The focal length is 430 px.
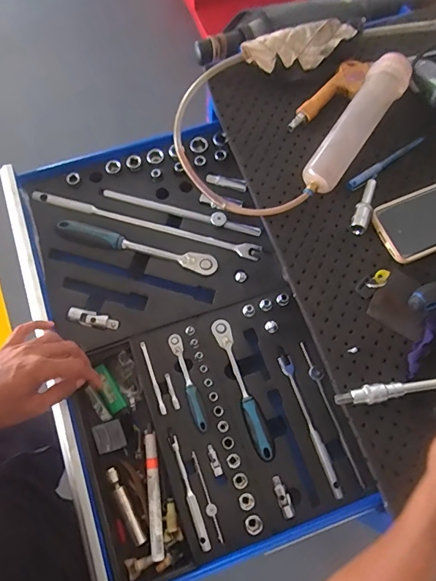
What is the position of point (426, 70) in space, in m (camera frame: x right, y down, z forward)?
(0.296, -0.312, 0.606)

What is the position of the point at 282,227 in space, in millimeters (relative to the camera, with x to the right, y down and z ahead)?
(84, -82, 559)

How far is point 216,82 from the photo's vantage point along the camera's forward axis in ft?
2.075

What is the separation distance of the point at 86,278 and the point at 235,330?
0.743 feet

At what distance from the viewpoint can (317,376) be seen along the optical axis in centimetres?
57.5

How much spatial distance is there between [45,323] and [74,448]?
0.516 ft

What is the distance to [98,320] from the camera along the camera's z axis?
589 mm

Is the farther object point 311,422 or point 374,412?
point 311,422

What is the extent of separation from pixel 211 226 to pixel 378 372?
12.30 inches

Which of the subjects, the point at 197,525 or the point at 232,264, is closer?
the point at 197,525

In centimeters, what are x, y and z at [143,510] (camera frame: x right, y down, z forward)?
(-9.2, 27.4, 53.1)

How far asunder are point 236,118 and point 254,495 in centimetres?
51.0

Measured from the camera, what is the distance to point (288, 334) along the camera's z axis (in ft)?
1.943

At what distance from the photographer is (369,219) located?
548mm

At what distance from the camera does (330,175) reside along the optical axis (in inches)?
21.60

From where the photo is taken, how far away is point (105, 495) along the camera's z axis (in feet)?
1.754

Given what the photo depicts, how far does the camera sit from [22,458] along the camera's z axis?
0.525 m

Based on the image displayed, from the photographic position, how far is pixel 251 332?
0.593 m

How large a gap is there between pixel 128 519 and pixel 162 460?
7.9 centimetres

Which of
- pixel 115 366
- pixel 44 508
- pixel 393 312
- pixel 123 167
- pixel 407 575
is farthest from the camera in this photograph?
pixel 123 167

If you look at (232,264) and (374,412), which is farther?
(232,264)

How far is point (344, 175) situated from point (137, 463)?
466 mm

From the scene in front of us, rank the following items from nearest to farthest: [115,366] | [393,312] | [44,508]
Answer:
[44,508], [393,312], [115,366]
